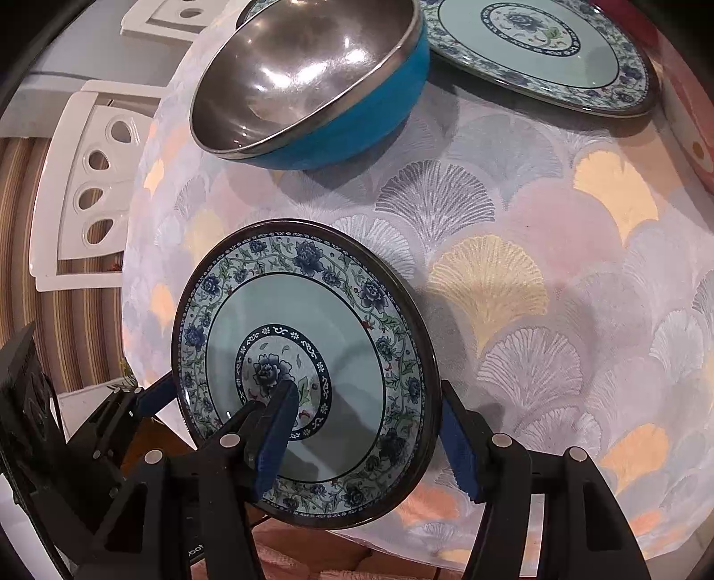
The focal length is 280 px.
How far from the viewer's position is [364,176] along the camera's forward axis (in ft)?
0.41

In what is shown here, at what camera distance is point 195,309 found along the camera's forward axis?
5.29 inches

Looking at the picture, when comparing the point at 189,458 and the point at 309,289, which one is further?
the point at 309,289

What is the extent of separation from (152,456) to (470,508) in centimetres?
16.1

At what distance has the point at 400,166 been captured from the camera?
118 mm

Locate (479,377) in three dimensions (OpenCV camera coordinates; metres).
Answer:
(0.054, 0.029, 0.112)

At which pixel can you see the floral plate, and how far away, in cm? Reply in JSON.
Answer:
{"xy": [285, 312], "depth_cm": 12.5}

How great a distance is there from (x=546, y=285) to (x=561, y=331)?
22mm

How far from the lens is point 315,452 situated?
13.0cm

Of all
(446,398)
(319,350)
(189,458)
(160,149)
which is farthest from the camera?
(160,149)

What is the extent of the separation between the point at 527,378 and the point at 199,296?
0.559 feet

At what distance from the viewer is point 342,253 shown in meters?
0.11

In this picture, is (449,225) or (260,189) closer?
(449,225)

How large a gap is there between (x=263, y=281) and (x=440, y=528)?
0.603 ft

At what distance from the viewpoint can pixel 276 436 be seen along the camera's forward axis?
3.46 inches

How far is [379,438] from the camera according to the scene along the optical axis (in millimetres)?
116

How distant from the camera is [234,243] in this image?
0.12 metres

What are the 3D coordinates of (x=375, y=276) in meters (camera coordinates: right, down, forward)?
(0.007, -0.014, 0.107)
